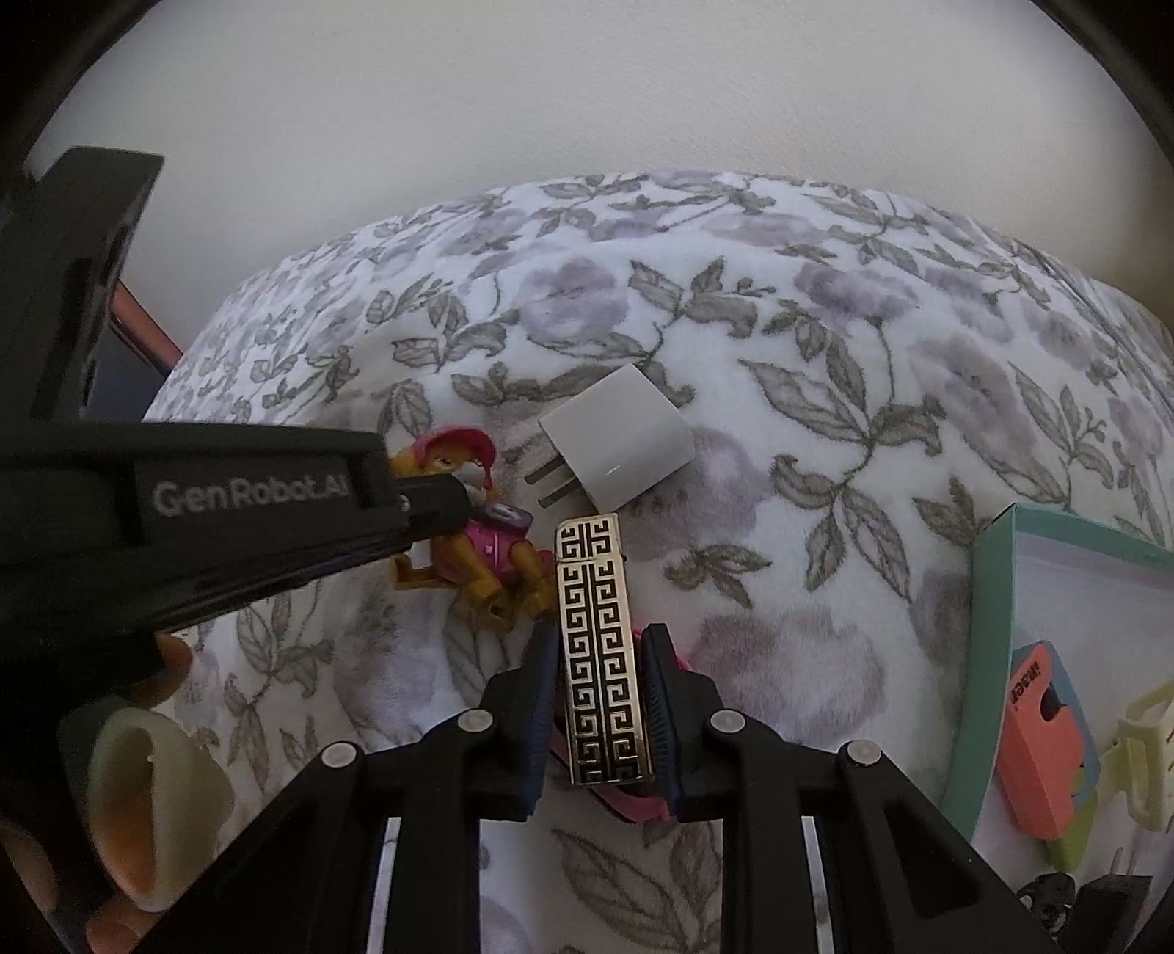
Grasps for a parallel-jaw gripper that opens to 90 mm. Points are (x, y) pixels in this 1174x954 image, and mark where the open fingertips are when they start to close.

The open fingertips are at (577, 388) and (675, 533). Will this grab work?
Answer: Yes

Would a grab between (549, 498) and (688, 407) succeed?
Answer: Yes

